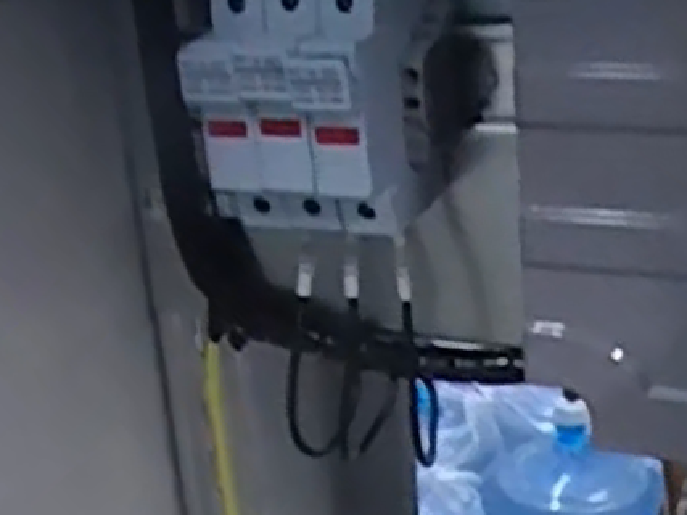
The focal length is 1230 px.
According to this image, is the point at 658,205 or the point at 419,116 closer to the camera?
the point at 658,205

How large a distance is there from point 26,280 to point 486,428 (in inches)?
70.67

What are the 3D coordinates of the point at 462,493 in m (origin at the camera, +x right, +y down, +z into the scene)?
(0.197, 0.390, 2.028)

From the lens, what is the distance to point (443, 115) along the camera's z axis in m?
0.373

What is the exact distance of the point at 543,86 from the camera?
11.62 inches

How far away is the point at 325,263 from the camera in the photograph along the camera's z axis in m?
0.402

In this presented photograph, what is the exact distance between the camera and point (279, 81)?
13.19 inches

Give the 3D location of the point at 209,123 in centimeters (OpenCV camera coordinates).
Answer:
(-3.9, -3.9, 35.5)

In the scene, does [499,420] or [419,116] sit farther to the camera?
[499,420]

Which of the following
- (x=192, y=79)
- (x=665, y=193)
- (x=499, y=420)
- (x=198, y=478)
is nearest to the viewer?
(x=665, y=193)

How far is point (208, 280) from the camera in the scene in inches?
17.47

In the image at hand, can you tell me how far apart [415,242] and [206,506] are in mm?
167

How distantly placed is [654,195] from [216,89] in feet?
0.407

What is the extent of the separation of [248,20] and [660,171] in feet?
0.424

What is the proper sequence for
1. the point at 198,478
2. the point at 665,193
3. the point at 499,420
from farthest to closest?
the point at 499,420, the point at 198,478, the point at 665,193

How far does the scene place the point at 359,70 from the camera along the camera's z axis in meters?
0.335

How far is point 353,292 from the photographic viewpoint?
1.298 ft

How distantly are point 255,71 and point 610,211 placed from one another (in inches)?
4.15

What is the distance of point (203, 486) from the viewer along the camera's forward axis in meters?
0.514

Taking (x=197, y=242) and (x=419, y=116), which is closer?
(x=419, y=116)

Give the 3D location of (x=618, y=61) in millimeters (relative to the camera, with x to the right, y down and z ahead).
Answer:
(65, -46, 287)

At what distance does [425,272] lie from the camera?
0.428m

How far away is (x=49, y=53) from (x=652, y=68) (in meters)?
0.229
